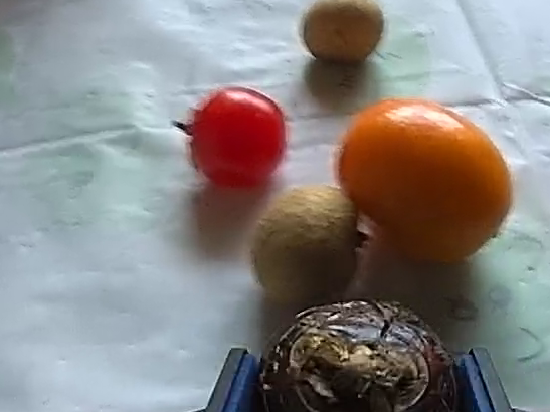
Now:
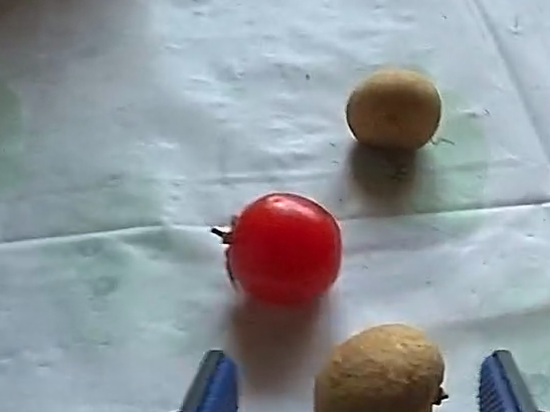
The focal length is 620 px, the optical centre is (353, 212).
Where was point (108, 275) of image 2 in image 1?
[84, 170]
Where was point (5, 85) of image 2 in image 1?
[0, 29]
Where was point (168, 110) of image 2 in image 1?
[144, 39]
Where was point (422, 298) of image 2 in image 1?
hidden
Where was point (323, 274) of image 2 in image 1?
[271, 157]
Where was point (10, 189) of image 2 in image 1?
[3, 110]
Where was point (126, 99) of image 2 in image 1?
[107, 33]
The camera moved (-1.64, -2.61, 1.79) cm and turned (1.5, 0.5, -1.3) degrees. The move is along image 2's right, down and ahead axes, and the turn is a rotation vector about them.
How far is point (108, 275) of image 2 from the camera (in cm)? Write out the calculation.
In image 1: (84, 170)
Lens distortion: too large to triangulate
Depth by eye: about 15.3 cm
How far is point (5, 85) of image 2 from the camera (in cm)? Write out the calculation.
In image 1: (0, 29)
Lens distortion: too large to triangulate
Depth by eye: about 19.9 cm
